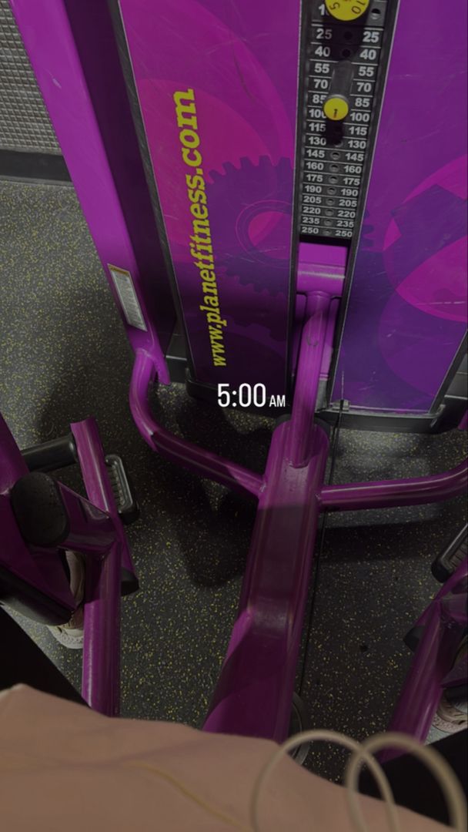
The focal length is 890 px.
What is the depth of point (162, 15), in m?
1.124
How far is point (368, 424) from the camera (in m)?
1.837
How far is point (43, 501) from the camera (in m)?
1.207
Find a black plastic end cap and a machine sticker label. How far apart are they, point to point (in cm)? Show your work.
Black plastic end cap: pixel (40, 509), depth ≈ 119.7 cm
Machine sticker label: pixel (200, 221), depth ≈ 141.1 cm
Difference across the image ≈ 48.0 cm
Depth difference = 141.1 - 119.7 = 21.4 cm
Total distance = sqrt(difference across the image^2 + depth difference^2) = sqrt(48.0^2 + 21.4^2) = 52.6 cm
